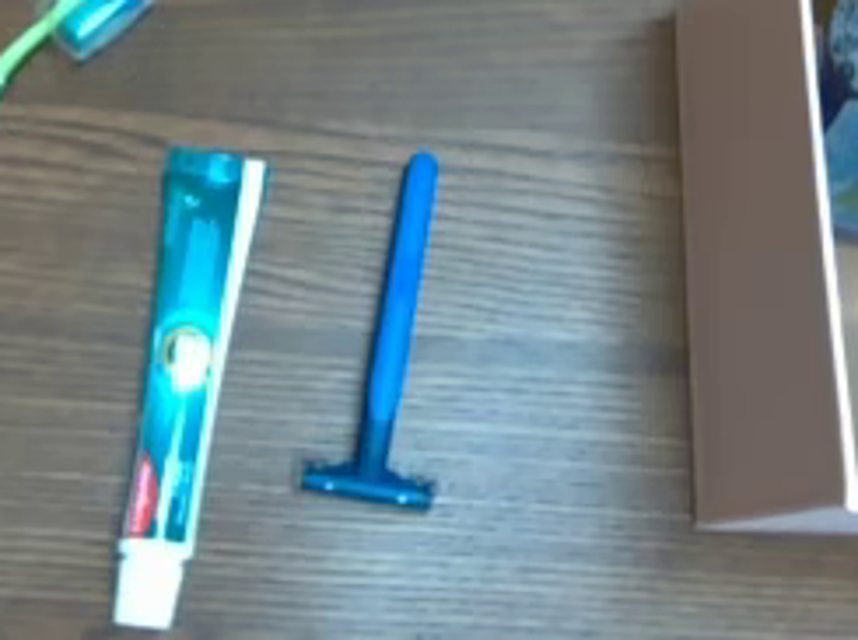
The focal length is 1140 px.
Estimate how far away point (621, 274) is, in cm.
38.4
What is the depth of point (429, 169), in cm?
37.7
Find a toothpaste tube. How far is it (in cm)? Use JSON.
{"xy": [211, 194], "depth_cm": 36.7}
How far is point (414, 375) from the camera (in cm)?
36.4
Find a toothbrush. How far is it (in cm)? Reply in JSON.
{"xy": [85, 12], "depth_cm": 38.2}
